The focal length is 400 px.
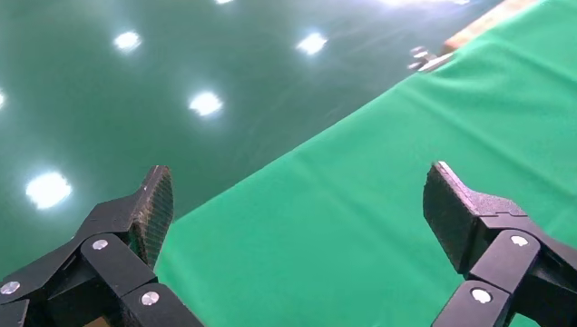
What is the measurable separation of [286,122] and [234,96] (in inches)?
4.80

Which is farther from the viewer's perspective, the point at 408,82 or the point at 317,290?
the point at 408,82

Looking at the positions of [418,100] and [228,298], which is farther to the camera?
[418,100]

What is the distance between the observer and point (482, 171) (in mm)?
639

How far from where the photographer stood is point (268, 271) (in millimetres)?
536

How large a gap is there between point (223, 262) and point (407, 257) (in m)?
0.256

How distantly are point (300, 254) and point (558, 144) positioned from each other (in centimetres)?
47.7

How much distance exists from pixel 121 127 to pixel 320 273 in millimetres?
456

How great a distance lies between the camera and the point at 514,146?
66.8 cm

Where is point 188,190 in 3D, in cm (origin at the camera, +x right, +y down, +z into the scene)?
(-16.5, 4.4, 64.5)

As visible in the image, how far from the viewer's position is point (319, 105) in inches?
30.34

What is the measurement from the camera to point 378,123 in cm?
70.4

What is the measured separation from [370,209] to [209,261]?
0.816 ft

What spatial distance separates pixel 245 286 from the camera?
0.521 m

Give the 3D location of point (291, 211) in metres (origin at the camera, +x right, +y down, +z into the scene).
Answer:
(0.004, 0.071, 0.595)

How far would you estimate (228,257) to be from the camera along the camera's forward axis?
0.544 meters

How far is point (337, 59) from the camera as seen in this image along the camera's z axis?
86.0cm

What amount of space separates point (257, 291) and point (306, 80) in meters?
0.457

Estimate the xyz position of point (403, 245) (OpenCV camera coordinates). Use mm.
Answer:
(162, 116, 568)

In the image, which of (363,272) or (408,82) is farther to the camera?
(408,82)

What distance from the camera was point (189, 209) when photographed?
0.620 metres
